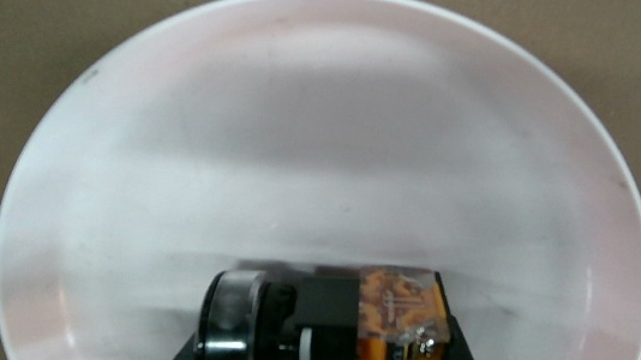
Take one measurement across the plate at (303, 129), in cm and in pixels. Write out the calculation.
Physical size ~ 16.3 cm
Opposite edges: (6, 191), (639, 197)
Size in pixels = sqrt((639 - 6)**2 + (197 - 191)**2) = 633 px
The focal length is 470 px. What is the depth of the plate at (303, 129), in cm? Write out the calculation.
Depth = focal length * physical size / size in pixels = 470 * 16.3 / 633 = 12.1 cm
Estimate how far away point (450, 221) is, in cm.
14.1
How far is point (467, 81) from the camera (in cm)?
12.2
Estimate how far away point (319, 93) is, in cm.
12.8
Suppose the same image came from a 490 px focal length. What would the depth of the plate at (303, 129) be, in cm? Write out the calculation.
Depth = focal length * physical size / size in pixels = 490 * 16.3 / 633 = 12.6 cm
